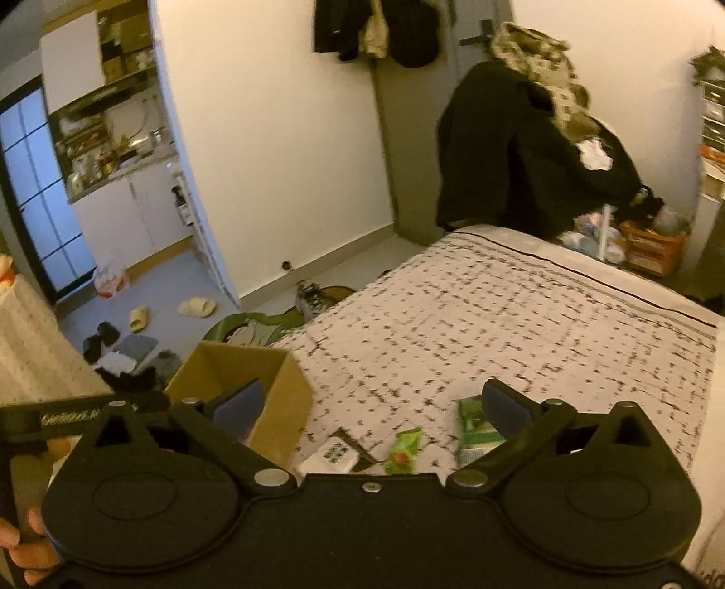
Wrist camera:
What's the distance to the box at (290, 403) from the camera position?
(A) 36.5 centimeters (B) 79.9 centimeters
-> A
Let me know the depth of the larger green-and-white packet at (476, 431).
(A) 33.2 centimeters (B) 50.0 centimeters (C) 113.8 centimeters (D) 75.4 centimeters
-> A
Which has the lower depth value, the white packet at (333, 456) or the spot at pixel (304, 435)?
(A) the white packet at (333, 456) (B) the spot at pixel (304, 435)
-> A
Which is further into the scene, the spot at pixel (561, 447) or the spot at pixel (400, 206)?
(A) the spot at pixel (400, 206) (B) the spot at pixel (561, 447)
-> A
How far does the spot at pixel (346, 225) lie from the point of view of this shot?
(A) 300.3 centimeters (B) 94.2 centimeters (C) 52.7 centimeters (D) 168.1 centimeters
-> D
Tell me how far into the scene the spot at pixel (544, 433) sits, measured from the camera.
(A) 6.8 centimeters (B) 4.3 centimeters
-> A
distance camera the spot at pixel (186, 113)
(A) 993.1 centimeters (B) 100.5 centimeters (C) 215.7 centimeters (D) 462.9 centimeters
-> B
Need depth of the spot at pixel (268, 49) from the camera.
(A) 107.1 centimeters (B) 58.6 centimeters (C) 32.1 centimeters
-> A
